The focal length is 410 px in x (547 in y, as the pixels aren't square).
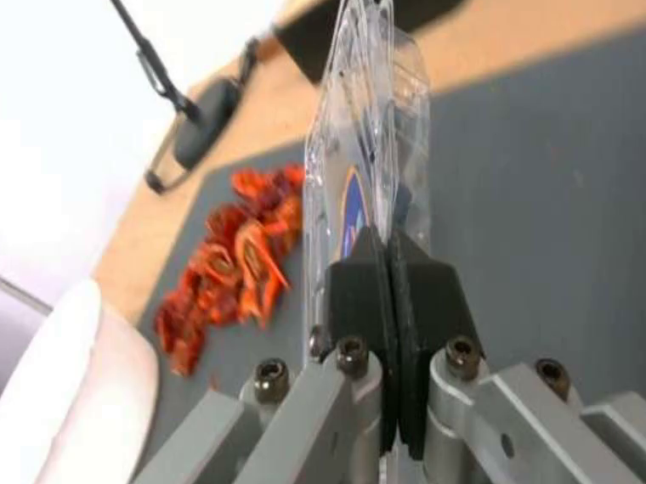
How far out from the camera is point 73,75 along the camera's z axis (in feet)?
3.623

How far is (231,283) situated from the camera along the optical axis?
0.447 metres

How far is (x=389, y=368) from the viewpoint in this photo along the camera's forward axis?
9.8cm

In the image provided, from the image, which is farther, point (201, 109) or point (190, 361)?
point (201, 109)

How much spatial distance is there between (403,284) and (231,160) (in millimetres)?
585

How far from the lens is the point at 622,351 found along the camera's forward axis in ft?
0.667

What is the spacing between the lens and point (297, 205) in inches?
17.19

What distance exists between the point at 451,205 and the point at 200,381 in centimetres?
29.1

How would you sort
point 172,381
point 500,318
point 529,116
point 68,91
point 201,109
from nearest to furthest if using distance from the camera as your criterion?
point 500,318 < point 529,116 < point 172,381 < point 201,109 < point 68,91

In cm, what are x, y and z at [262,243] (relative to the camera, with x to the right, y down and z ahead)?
(-6.2, 0.1, 42.9)

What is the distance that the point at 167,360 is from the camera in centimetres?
50.0

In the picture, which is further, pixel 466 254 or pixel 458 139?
pixel 458 139

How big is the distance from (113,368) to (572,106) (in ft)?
1.473

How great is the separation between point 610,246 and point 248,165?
1.582 ft

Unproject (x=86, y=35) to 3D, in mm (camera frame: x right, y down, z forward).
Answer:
(-540, -355, 964)

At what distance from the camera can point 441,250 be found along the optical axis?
309 millimetres

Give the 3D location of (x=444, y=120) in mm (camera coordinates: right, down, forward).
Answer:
(112, -85, 375)

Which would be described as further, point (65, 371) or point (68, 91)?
point (68, 91)

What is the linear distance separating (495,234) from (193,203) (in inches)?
20.75

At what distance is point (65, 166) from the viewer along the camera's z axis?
1.112 metres

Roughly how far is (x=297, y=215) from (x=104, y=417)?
0.761 ft

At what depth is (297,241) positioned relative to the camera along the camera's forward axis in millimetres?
424

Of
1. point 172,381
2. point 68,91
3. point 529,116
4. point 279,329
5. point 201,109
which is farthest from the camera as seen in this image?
point 68,91
